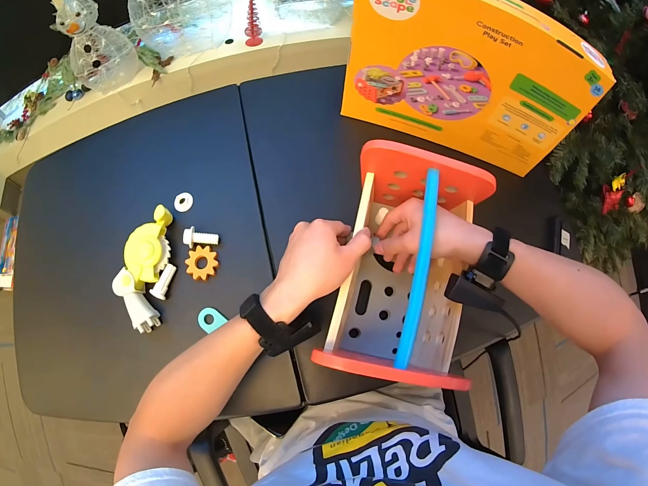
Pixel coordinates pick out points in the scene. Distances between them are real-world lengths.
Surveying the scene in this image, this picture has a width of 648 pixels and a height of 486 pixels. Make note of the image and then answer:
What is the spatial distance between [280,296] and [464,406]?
0.599 metres

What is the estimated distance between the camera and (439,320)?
0.373 metres

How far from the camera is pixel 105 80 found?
1015mm

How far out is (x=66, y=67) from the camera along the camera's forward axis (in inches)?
35.34

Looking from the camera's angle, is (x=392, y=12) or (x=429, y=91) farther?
(x=429, y=91)

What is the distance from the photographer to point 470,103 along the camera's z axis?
423mm

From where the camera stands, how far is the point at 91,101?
1026 millimetres

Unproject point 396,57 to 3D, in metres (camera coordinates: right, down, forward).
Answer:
(0.112, -0.269, 0.386)

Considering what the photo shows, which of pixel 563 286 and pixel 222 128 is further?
pixel 222 128

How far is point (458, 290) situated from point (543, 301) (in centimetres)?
10.3

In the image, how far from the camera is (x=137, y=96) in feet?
3.572

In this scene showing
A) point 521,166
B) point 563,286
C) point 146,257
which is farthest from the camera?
point 521,166

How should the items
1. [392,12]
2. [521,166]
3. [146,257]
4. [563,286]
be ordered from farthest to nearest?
[521,166] > [146,257] > [392,12] > [563,286]

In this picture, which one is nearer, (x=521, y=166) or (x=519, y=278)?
(x=519, y=278)

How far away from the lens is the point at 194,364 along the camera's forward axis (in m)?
0.280

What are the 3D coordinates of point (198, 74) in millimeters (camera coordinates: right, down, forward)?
(-539, -743, 1133)

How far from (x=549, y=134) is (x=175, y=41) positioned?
1390 millimetres

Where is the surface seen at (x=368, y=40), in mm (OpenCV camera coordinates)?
(69, -284, 367)

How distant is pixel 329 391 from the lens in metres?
0.401

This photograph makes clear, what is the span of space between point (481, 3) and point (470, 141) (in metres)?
0.281

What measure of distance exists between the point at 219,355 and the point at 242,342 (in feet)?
0.092

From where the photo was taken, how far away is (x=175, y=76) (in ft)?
3.582

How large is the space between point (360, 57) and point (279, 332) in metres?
0.394
